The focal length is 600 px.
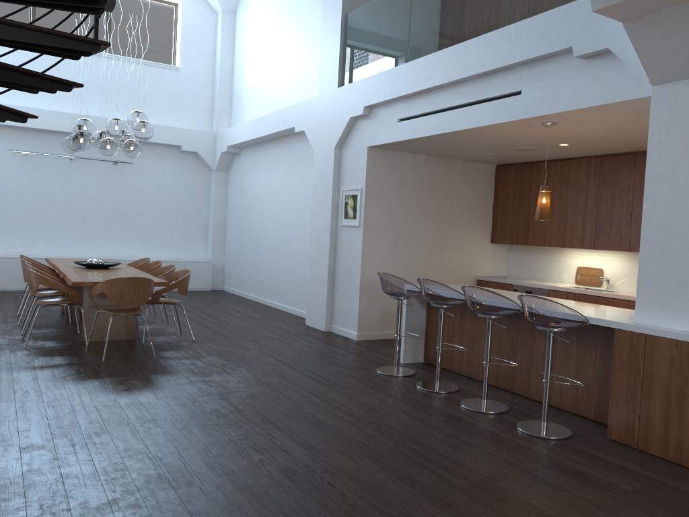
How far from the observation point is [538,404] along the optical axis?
16.9ft

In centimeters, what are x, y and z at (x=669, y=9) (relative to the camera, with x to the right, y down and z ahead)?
(203, -156, 373)

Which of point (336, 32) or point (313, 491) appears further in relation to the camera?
point (336, 32)

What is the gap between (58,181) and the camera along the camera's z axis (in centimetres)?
1145

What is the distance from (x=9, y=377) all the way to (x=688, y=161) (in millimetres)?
5533

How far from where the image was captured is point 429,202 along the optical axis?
8202 millimetres

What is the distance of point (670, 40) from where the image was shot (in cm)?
388

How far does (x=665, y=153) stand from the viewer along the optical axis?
412 centimetres

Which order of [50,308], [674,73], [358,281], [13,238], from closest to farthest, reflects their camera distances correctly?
[674,73] → [358,281] → [50,308] → [13,238]

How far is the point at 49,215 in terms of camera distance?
11.4 meters

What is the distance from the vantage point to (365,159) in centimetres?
769

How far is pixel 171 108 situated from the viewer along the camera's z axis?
12.4 m

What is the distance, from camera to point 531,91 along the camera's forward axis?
5301 mm

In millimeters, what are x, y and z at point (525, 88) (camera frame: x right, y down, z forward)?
(1626, -1529, 5371)

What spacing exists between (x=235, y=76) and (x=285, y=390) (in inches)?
360

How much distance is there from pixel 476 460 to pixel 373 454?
65 centimetres

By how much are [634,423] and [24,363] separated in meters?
5.25

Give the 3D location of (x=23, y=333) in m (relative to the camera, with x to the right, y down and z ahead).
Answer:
(-3.77, 0.88, 7.02)

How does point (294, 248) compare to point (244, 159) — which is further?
point (244, 159)

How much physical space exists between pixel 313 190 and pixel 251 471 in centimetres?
572

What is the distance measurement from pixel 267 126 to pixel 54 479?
7.86 metres

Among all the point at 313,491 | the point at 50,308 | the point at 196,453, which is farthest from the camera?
the point at 50,308

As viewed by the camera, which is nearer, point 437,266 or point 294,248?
point 437,266
